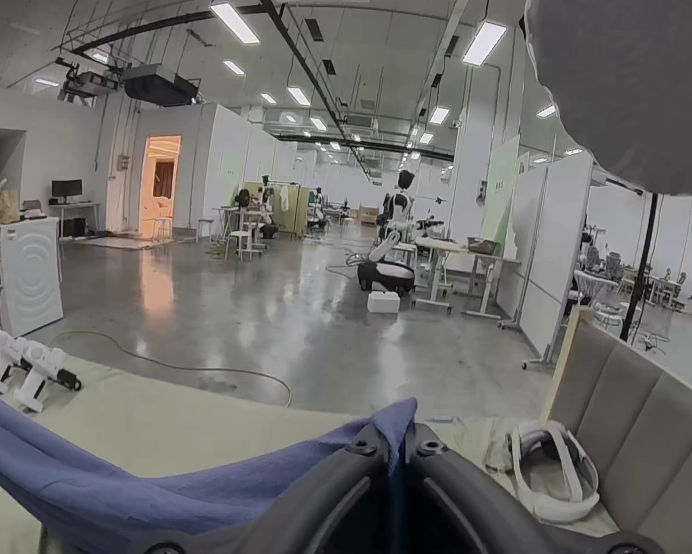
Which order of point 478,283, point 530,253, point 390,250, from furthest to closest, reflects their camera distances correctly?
1. point 478,283
2. point 390,250
3. point 530,253

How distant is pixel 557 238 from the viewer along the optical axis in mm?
2330

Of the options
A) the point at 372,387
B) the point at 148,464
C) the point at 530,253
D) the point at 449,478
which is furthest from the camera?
the point at 530,253

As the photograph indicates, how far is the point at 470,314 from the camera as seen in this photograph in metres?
3.50

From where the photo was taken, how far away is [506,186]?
333.8cm

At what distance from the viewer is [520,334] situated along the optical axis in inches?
117.35

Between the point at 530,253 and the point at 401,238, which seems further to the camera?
the point at 401,238

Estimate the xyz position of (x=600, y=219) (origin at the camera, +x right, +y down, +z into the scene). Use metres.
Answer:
(6.540, -1.631, 6.615)

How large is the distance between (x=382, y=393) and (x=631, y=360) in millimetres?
1488

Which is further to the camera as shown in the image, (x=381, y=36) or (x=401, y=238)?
(x=381, y=36)

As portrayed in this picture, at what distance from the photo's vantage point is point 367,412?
1.64 metres

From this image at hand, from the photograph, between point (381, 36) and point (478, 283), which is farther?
point (381, 36)

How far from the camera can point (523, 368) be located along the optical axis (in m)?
2.21

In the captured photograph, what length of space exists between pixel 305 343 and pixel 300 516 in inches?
97.10

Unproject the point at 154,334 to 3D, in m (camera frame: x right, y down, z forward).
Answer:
(-1.514, 0.422, 2.273)

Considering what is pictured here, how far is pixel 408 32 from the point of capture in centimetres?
511.1

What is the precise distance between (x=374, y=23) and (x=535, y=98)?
362.3 cm

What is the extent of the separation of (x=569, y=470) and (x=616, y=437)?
5.30 inches

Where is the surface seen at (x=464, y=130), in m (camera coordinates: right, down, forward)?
(2.066, -2.705, 5.260)

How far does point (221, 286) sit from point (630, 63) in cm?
402.2

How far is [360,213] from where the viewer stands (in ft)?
21.99

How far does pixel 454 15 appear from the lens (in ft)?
11.63

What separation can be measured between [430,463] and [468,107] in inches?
252.06
